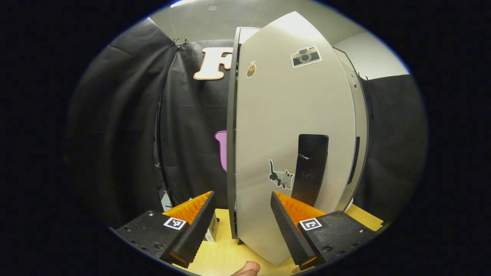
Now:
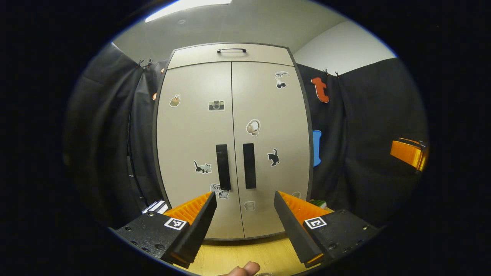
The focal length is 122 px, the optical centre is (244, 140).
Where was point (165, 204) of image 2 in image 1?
hidden
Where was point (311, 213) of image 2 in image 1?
on the gripper
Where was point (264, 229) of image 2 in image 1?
hidden
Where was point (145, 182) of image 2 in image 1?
[175, 173]
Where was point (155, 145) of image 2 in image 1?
[232, 130]
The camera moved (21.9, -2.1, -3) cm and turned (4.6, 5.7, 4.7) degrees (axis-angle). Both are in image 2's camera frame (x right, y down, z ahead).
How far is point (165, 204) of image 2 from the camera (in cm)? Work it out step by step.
Match in image 1: hidden, so can't triangulate
Depth by eye ≈ 45.3 cm
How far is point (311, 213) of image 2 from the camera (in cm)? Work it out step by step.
Match in image 1: it moves with the camera, so can't triangulate
Depth by eye ≈ 8.2 cm
